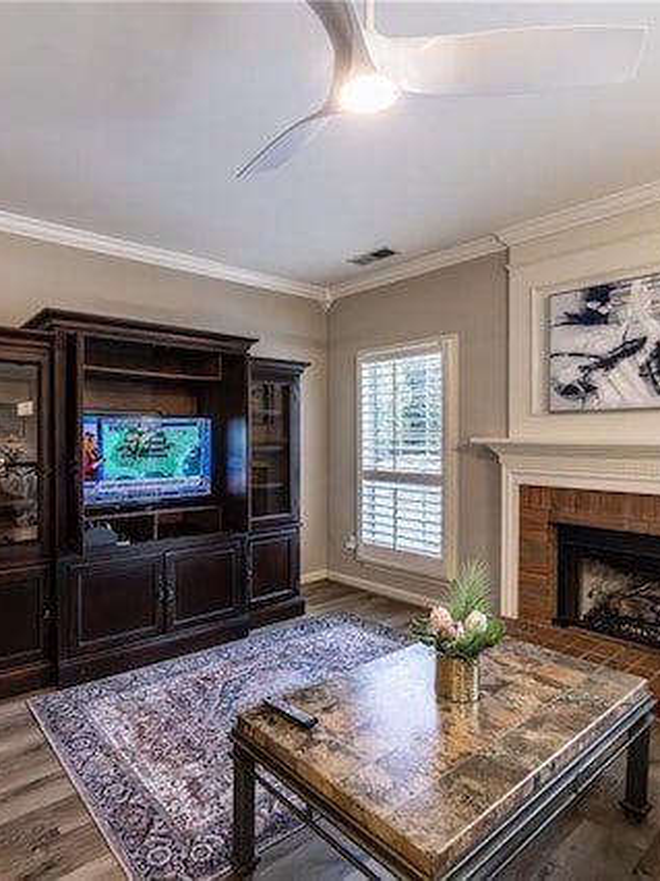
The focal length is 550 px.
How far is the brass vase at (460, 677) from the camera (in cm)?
174.1
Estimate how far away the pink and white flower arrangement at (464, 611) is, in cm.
174.3
